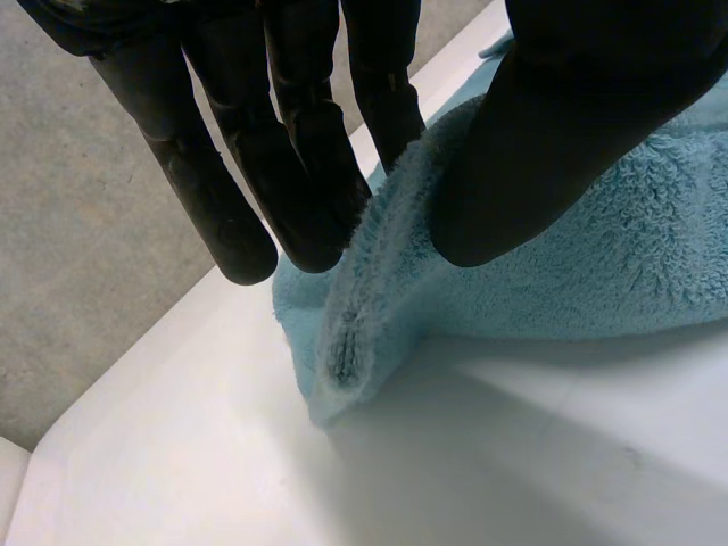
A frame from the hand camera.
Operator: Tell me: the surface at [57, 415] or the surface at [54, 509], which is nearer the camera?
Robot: The surface at [54, 509] is closest.
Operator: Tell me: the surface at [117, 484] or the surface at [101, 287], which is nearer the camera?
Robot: The surface at [117, 484] is closest.
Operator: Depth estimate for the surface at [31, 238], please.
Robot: I'd estimate 51.7 cm.
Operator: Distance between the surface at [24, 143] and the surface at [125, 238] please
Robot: Looks like 14.5 cm.
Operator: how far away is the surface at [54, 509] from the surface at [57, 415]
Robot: Somewhere around 22.2 cm.
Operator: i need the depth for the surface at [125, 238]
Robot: It's about 56.6 cm away.
